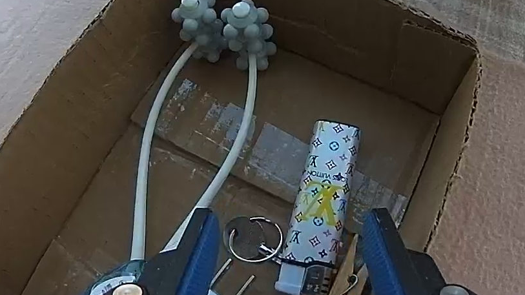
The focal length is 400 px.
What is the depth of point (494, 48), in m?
0.23
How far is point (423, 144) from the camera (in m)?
0.19
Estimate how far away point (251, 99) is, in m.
0.19
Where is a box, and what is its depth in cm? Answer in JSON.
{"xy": [49, 213], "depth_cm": 18.0}
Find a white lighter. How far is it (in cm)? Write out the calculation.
Pixel: (311, 252)
Edge pixels: (294, 203), (345, 216)
Apparent size = sqrt((345 - 294)^2 + (216 - 203)^2) = 53 px
Actual size: about 2.3 cm
Depth = focal length * actual size / apparent size = 400 * 2.3 / 53 = 17.4 cm
